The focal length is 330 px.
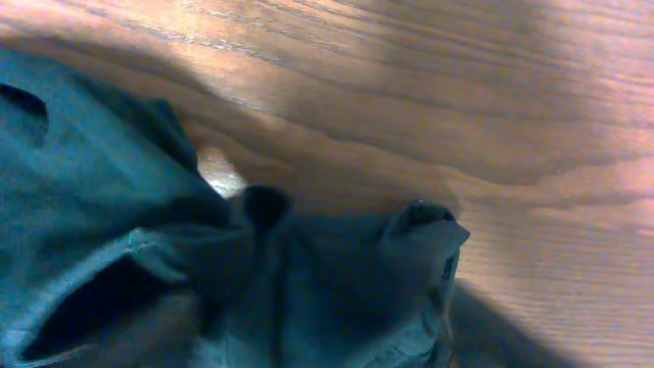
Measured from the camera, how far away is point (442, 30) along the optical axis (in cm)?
17.7

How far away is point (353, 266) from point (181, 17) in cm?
14.3

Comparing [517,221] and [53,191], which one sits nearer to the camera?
[53,191]

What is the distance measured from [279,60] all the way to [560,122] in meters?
0.163

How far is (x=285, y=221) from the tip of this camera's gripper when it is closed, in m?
0.076

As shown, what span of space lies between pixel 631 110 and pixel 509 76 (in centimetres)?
8.3

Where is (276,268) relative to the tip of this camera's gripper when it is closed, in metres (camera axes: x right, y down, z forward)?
(-0.022, 0.005, 0.060)

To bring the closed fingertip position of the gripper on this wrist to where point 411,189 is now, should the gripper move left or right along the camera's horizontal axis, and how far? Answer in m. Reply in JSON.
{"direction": "right", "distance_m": 0.047}

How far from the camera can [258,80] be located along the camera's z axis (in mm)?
164

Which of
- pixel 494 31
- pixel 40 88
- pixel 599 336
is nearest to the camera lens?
pixel 40 88

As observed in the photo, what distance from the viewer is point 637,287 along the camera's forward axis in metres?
0.206

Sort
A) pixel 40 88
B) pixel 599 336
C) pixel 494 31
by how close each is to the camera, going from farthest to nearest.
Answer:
1. pixel 599 336
2. pixel 494 31
3. pixel 40 88

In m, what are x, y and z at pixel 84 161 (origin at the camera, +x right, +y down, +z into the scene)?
(-0.104, -0.009, 0.143)

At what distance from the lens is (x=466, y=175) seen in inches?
7.24

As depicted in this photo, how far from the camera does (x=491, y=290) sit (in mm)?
191

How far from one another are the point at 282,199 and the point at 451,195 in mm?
93

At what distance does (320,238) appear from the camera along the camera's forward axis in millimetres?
163

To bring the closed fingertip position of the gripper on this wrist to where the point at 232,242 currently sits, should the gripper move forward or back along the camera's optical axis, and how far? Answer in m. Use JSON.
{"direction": "forward", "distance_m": 0.045}

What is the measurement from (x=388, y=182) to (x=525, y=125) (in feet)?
0.286

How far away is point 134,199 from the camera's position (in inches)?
5.73

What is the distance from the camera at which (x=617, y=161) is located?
0.198 meters

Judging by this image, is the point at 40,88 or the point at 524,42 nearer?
the point at 40,88

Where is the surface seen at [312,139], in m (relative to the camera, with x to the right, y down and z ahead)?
(-0.006, -0.022, 0.170)

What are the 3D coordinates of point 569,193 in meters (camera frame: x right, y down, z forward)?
(0.146, 0.007, 0.194)

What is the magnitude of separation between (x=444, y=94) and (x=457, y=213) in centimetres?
6.6

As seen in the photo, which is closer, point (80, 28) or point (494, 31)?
point (80, 28)

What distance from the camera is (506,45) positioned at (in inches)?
7.19
